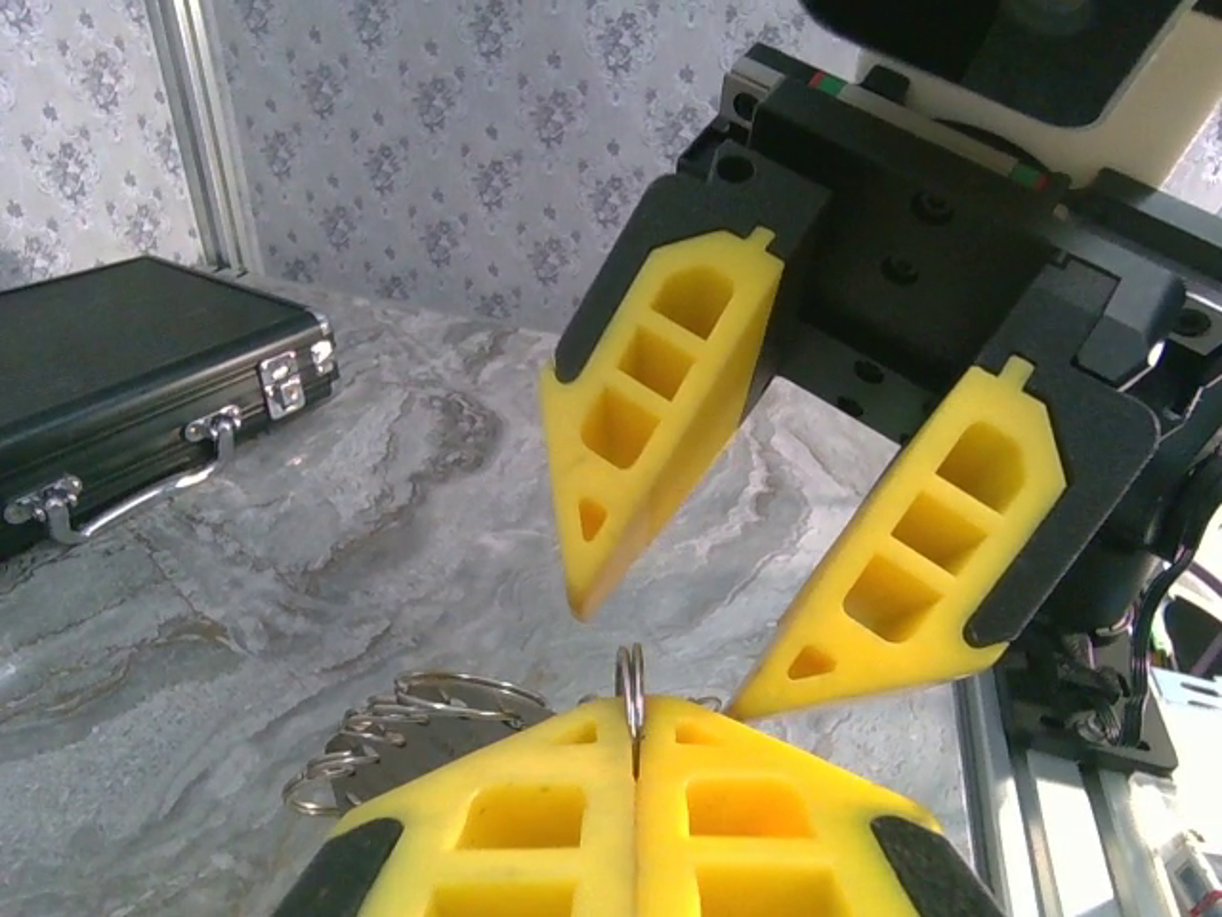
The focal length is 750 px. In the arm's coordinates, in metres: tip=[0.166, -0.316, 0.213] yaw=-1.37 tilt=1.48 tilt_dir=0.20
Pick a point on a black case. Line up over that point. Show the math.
Black case: pixel (146, 363)
Spot straight below the gripper: below the image
Offset right in the image ≈ -0.271 m
Offset up in the image ≈ 0.327 m
Image right, in the arm's axes = (cos(yaw), sin(yaw)) = (cos(-1.37), sin(-1.37)) = (0.199, -0.980)
Image up, in the arm's axes = (-sin(yaw), cos(yaw)) = (0.980, 0.199)
Move = offset right × image right + offset up × image up = -0.271 × (0.199, -0.980) + 0.327 × (0.980, 0.199) = (0.267, 0.331) m
New position = tip + move = (0.166, -0.316) + (0.267, 0.331) = (0.433, 0.015) m
Length of the move = √(0.267² + 0.331²) = 0.425 m
Lined up already (within 0.02 m)? 0.425 ≥ 0.02, so no
